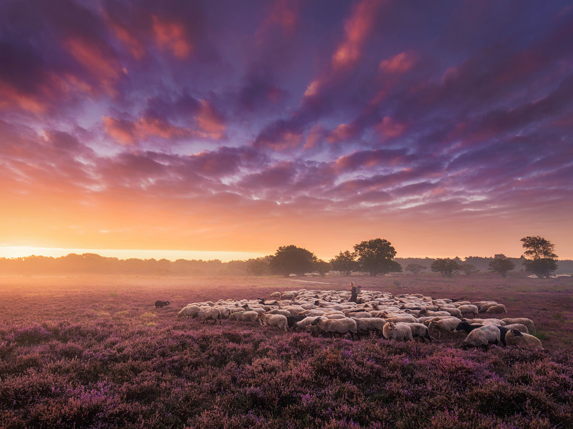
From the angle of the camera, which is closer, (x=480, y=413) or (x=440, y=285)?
(x=480, y=413)

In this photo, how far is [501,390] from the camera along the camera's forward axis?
5220 millimetres

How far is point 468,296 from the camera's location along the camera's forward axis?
2474cm

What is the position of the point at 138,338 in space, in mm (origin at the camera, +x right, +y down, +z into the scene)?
(-6238, 5299, 8931)

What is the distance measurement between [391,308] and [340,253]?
6657 cm

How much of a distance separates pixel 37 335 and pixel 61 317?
4.43m

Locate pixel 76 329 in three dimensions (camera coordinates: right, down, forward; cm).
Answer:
(-1014, 564, 1006)

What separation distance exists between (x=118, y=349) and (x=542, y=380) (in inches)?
505

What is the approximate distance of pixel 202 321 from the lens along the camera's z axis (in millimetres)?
13080

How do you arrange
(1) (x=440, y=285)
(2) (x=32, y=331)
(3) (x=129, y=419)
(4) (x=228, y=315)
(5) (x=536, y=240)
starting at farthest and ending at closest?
(5) (x=536, y=240)
(1) (x=440, y=285)
(4) (x=228, y=315)
(2) (x=32, y=331)
(3) (x=129, y=419)

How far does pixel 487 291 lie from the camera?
2979cm

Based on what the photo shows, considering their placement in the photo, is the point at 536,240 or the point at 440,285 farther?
the point at 536,240

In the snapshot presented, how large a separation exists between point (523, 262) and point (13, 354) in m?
93.7

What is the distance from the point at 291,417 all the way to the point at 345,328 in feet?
22.7

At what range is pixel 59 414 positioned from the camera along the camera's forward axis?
3.91m

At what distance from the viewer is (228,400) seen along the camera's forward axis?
16.5 ft

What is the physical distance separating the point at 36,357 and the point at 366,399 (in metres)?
9.82

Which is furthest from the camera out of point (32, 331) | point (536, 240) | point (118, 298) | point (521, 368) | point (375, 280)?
point (536, 240)

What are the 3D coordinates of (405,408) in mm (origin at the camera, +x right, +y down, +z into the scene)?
(2499, 4186, 4840)

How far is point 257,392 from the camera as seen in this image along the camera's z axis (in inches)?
206

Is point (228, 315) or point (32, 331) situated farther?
point (228, 315)

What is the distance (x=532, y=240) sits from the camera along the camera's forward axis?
214 feet

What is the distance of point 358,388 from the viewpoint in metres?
5.70
